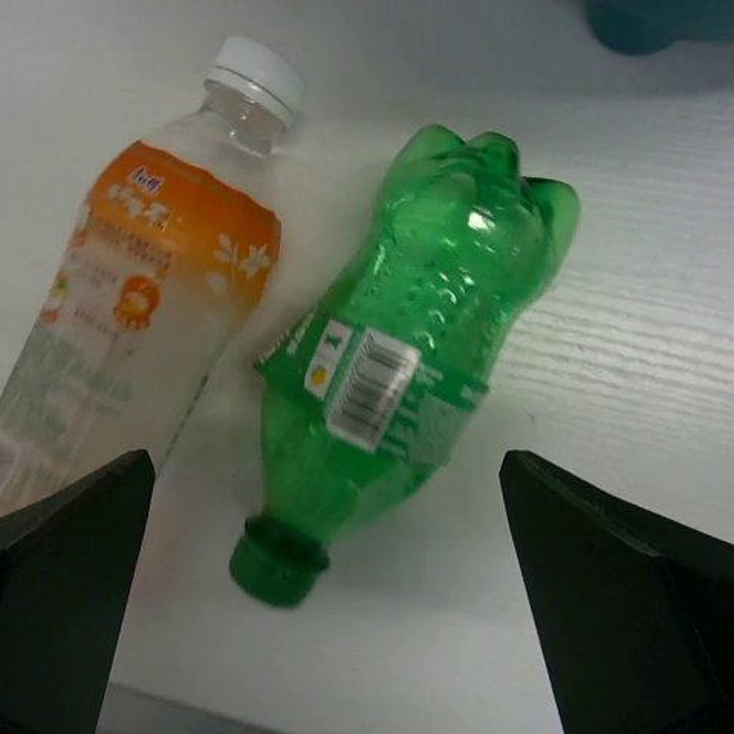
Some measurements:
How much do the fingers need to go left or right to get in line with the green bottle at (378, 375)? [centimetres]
About 1.4 cm to the right.
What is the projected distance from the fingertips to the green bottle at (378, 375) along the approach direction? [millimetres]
Approx. 27 mm.
